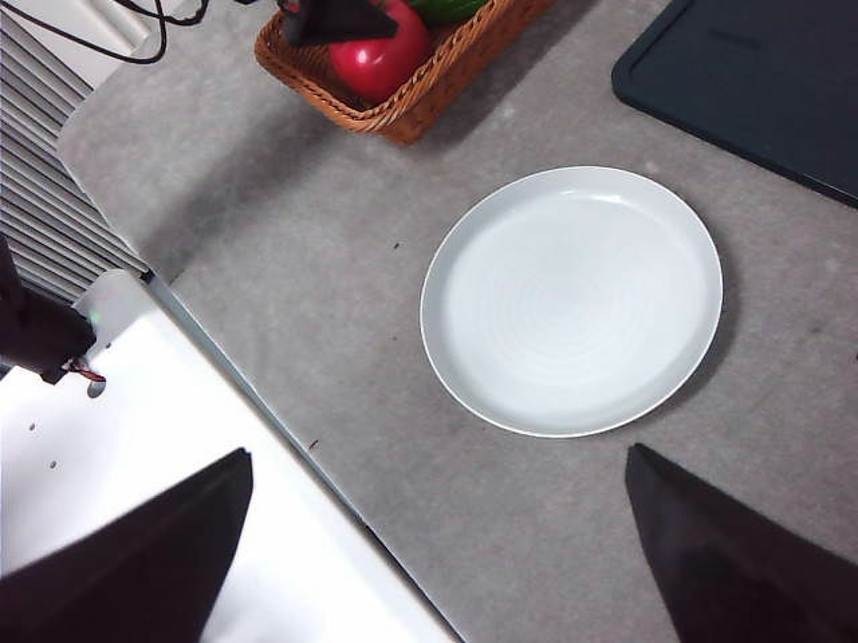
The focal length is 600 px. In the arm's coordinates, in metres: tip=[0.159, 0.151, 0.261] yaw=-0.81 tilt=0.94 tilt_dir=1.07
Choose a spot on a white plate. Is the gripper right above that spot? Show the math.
White plate: at (573, 299)
Where the gripper would land: (612, 582)
Offset right in the picture ≈ -0.002 m
Offset up in the picture ≈ 0.166 m
Picture right, in the arm's axes = (cos(yaw), sin(yaw)) = (cos(-0.81), sin(-0.81)) = (0.689, -0.724)
Picture up, in the arm's axes = (-sin(yaw), cos(yaw)) = (0.724, 0.689)
Move = offset right × picture right + offset up × picture up = -0.002 × (0.689, -0.724) + 0.166 × (0.724, 0.689) = (0.119, 0.116) m
Goal = tip + move = (0.159, 0.151) + (0.119, 0.116) = (0.278, 0.267) m
Distance to move = √(0.119² + 0.116²) = 0.166 m
Lined up (within 0.02 m)? 0.166 ≥ 0.02, so no
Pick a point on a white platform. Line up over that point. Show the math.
White platform: at (114, 449)
Where the gripper would land: (612, 582)
Offset right in the picture ≈ -0.373 m
Offset up in the picture ≈ 0.106 m
Picture right, in the arm's axes = (cos(yaw), sin(yaw)) = (cos(-0.81), sin(-0.81)) = (0.689, -0.724)
Picture up, in the arm's axes = (-sin(yaw), cos(yaw)) = (0.724, 0.689)
Move = offset right × picture right + offset up × picture up = -0.373 × (0.689, -0.724) + 0.106 × (0.724, 0.689) = (-0.180, 0.343) m
Goal = tip + move = (0.159, 0.151) + (-0.180, 0.343) = (-0.021, 0.494) m
Distance to move = √((-0.180)² + 0.343²) = 0.387 m
Lined up to begin with (within 0.02 m)? 0.387 ≥ 0.02, so no
